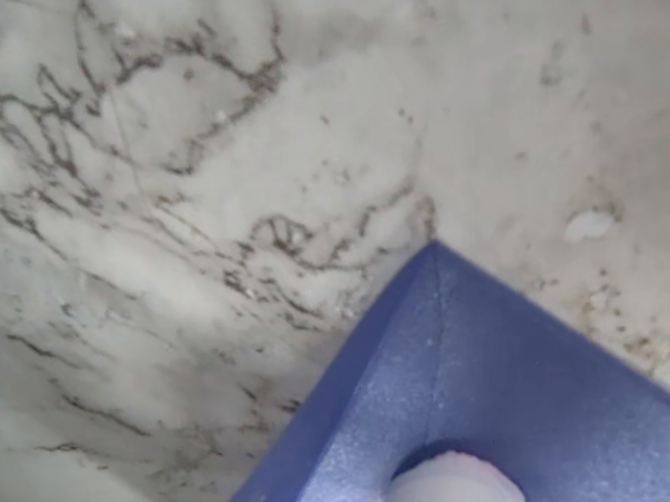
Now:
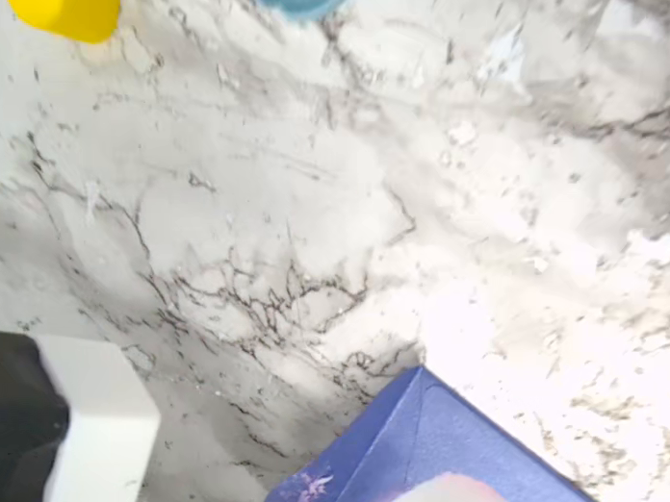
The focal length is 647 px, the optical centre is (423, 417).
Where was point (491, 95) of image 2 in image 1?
out of view
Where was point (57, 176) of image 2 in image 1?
out of view
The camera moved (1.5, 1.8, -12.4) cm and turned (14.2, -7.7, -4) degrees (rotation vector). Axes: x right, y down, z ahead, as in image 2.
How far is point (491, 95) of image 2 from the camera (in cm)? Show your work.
In image 1: out of view, so can't triangulate
Depth ≈ 20.1 cm
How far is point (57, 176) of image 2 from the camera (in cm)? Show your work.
In image 1: out of view, so can't triangulate
Depth ≈ 25.3 cm
